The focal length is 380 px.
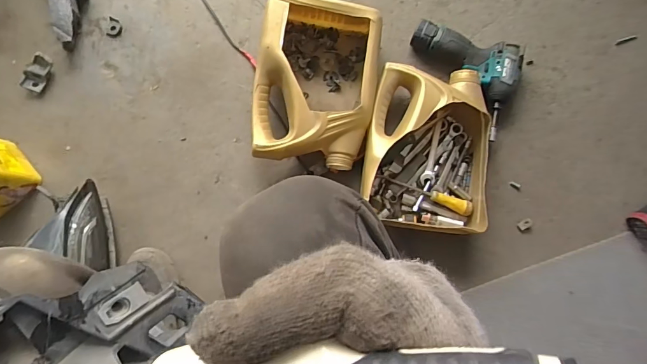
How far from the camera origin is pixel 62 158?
72.8 centimetres

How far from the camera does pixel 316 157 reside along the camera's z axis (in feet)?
2.314

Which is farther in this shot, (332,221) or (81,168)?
(81,168)

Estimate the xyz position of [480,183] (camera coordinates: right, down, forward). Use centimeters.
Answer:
(27.9, 0.3, 67.9)

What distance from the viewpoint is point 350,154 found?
0.664 meters

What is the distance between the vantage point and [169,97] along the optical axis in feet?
2.454

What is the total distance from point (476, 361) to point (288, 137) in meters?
0.573

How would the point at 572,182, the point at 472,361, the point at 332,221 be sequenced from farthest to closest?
the point at 572,182, the point at 332,221, the point at 472,361

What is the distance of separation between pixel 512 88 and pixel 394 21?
0.867 feet

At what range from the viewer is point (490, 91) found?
708 millimetres

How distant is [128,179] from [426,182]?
554mm

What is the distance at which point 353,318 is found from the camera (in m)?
0.105

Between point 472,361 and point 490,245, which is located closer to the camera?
point 472,361

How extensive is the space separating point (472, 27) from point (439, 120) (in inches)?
8.56

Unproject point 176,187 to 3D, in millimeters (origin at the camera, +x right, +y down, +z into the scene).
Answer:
(-274, 10, 723)

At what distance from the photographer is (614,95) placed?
74.3 cm

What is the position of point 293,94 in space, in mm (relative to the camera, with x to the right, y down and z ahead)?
(-49, -146, 639)

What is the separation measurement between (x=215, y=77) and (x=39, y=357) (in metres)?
0.627

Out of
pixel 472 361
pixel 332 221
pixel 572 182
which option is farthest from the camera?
pixel 572 182

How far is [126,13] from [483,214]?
0.775m

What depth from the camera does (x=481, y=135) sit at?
689 mm

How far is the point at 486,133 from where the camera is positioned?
0.678m

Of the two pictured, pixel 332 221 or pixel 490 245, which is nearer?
pixel 332 221
